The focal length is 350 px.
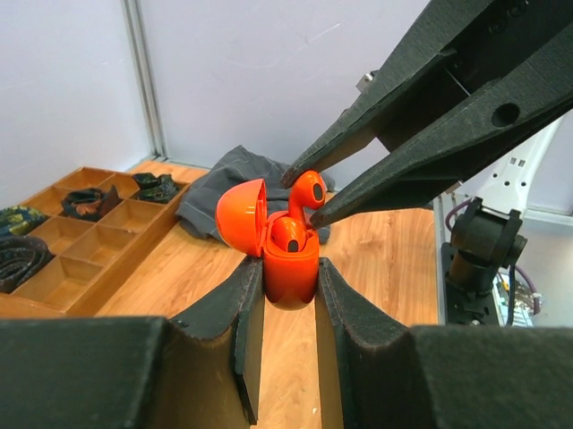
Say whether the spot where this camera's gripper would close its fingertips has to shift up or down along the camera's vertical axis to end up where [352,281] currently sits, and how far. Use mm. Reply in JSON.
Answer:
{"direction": "down", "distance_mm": 83}

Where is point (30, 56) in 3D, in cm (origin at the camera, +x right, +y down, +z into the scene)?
(-45.8, -28.3, 60.6)

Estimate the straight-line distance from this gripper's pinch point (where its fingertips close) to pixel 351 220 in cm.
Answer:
56.3

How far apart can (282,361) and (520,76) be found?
0.401 meters

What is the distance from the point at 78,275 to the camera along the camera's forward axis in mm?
528

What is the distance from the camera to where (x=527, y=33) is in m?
0.134

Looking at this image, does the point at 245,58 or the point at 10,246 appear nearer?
the point at 10,246

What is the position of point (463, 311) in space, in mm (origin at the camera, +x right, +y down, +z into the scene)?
(248, 136, 502)

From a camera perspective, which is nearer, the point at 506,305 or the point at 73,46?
the point at 506,305

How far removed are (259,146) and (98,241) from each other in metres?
0.446

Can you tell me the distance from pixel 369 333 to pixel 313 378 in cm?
39.1

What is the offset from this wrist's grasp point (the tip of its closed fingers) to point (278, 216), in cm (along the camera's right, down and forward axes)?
(-0.4, -1.9, -1.7)

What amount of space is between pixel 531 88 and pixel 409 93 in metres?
0.044

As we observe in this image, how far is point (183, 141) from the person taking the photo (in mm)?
947

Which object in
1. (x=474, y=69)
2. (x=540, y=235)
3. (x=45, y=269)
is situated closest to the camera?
(x=474, y=69)

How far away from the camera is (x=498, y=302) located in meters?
0.525

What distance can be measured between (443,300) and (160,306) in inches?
16.60

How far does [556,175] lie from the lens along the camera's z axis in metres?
0.720

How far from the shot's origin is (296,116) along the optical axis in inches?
32.16

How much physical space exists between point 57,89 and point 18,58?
8.4cm

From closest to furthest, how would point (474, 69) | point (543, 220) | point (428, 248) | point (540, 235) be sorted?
point (474, 69) → point (428, 248) → point (540, 235) → point (543, 220)

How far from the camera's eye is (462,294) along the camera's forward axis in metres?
0.527

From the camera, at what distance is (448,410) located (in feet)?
0.096

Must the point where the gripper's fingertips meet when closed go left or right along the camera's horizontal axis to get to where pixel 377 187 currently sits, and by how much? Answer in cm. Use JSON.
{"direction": "right", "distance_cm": 3.3}

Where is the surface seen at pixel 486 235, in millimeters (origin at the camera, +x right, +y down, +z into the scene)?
(256, 24, 456)

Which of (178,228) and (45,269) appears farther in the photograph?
(178,228)

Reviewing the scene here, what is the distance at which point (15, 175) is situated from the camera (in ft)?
2.039
